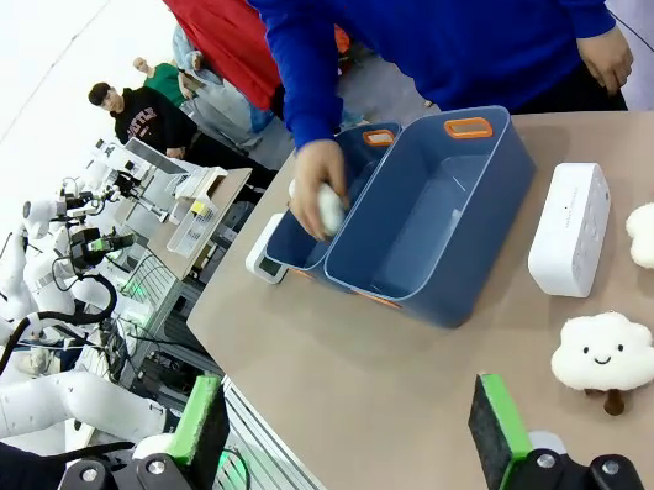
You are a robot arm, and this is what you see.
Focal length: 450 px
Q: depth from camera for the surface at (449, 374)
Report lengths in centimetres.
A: 47.5
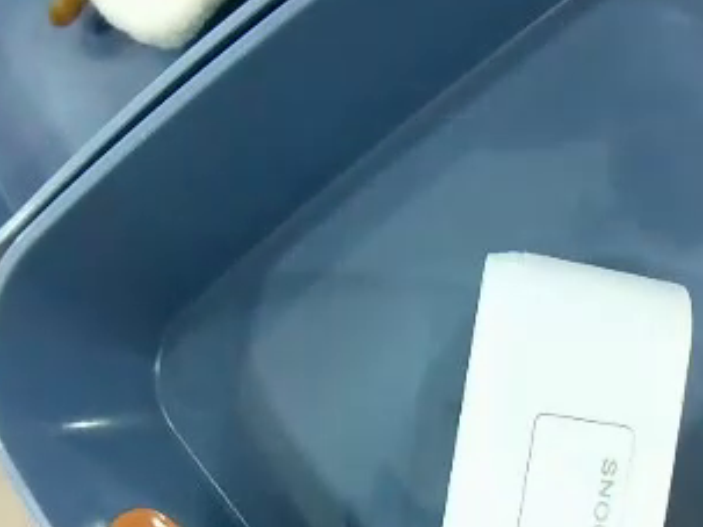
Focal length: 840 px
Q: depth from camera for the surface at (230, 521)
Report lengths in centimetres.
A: 24.6
